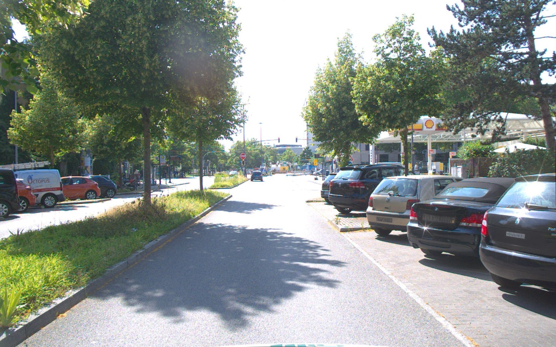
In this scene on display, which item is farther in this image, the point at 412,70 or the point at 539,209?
the point at 412,70

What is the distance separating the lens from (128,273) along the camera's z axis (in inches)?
280

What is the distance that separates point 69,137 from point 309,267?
2091 centimetres

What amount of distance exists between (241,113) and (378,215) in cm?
1597

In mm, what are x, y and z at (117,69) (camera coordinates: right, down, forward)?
(-4383, -2572, 12413)

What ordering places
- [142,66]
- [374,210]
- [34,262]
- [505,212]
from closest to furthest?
1. [34,262]
2. [505,212]
3. [374,210]
4. [142,66]

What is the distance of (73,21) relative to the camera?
4.10 m

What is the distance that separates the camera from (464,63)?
89.5ft

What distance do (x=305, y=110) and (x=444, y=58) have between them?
11.6 meters

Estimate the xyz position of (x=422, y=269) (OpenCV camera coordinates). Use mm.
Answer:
(2234, 1508, 7476)

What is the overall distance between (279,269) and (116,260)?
2.52m

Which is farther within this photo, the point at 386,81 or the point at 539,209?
the point at 386,81

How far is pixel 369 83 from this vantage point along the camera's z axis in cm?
1412

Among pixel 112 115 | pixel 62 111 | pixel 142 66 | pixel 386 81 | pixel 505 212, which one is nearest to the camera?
pixel 505 212

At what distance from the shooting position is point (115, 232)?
9563mm

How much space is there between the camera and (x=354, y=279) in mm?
6721

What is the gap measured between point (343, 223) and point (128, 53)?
277 inches

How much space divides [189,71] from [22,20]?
9.14 m

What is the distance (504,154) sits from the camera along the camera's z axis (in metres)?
26.4

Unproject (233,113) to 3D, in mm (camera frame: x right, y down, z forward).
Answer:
(-2612, -2872, 24745)

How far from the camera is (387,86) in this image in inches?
580

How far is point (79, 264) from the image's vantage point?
6175mm

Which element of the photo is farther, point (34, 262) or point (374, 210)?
point (374, 210)
